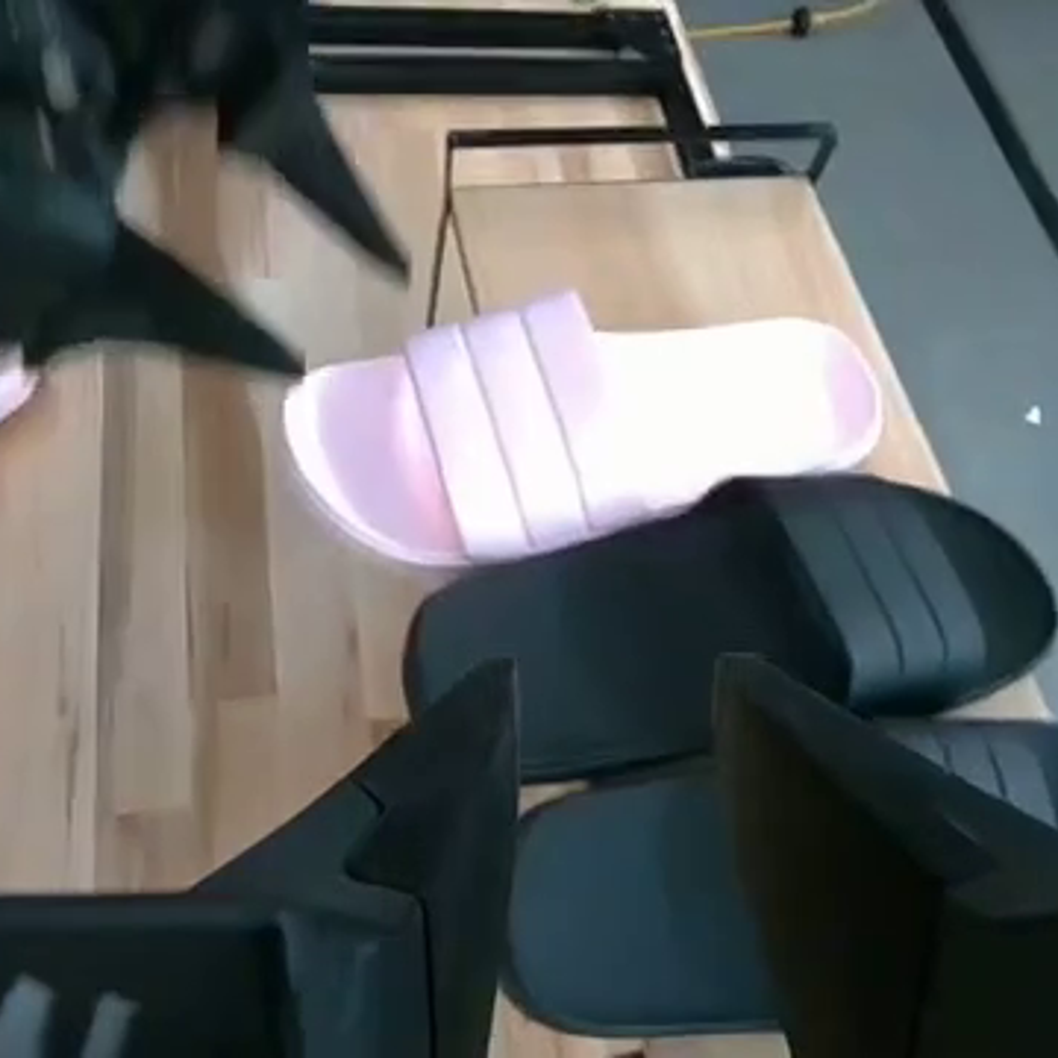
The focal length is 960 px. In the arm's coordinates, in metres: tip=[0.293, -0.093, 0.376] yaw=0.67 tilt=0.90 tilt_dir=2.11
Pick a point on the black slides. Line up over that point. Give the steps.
Black slides: at (756, 621)
Spot straight below the gripper: (436, 989)
Gap right in the picture ≈ 0.100 m
Gap up in the picture ≈ 0.110 m
Picture right, in the arm's axes = (cos(yaw), sin(yaw)) = (cos(0.67), sin(0.67)) = (0.784, 0.621)
Picture up, in the arm's axes = (-sin(yaw), cos(yaw)) = (-0.621, 0.784)
Move = gap right * picture right + gap up * picture up = 0.100 * (0.784, 0.621) + 0.110 * (-0.621, 0.784) = (0.010, 0.148) m
Target = tip + move = (0.293, -0.093) + (0.010, 0.148) = (0.303, 0.055) m
Length of the move = sqrt(0.010^2 + 0.148^2) = 0.148 m
Lined up before moving (within 0.02 m)? 0.148 >= 0.02, so no
